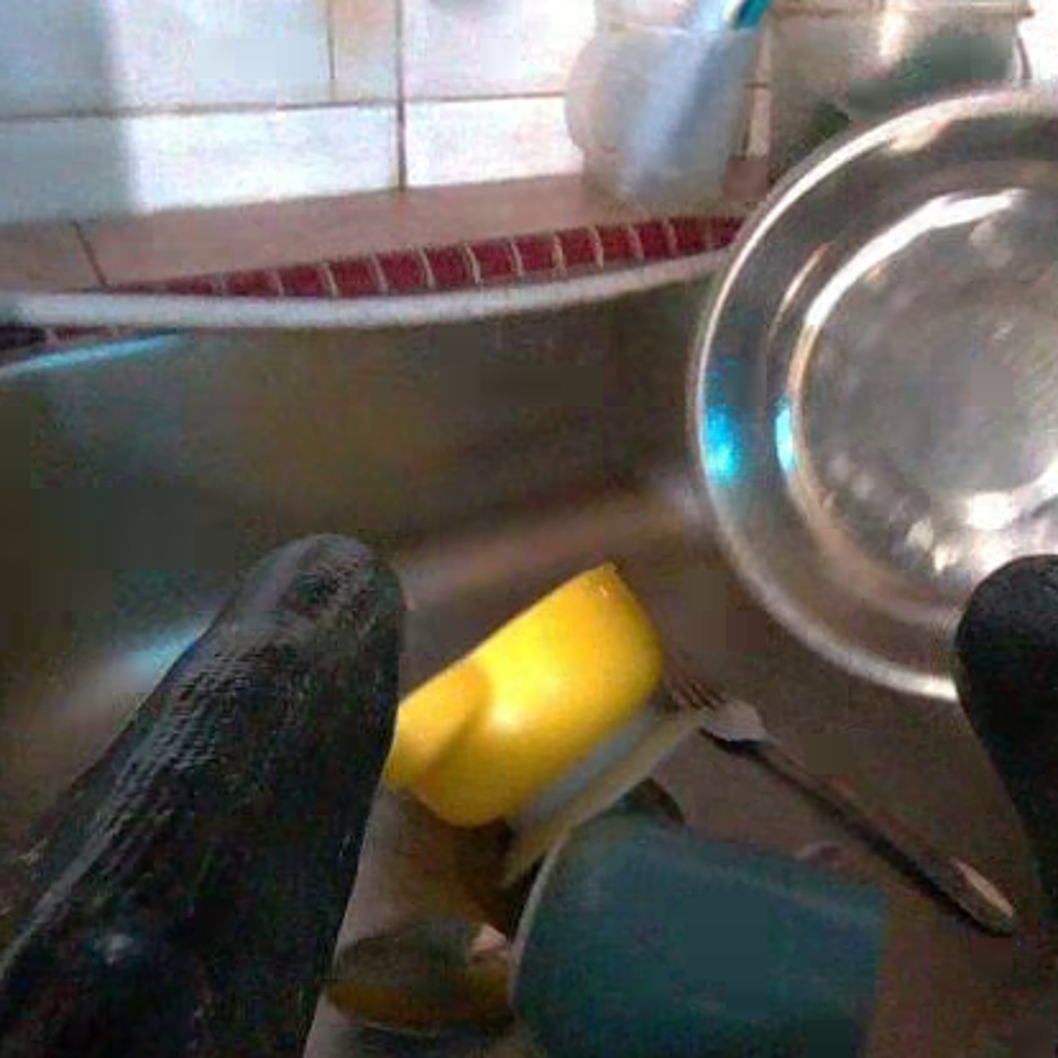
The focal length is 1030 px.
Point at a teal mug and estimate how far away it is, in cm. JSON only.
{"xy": [706, 977], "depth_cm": 27.1}
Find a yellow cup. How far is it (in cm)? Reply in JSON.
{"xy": [530, 696], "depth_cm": 32.2}
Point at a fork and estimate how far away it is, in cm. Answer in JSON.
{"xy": [831, 801], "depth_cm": 40.4}
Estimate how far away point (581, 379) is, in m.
0.439
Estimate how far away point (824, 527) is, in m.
0.283
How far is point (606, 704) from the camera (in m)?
0.340
